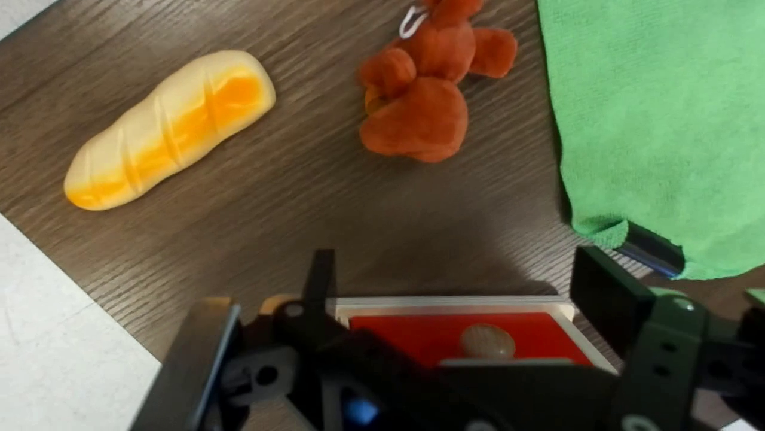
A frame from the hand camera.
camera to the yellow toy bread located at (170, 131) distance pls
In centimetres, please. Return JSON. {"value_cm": 18.2}
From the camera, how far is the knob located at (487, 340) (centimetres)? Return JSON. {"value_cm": 19.7}
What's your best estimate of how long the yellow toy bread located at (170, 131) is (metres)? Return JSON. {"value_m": 0.102}
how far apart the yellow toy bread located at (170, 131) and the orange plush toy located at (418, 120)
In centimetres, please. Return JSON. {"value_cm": 10.3}
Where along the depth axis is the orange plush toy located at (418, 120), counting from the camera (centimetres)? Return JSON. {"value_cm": 17.7}
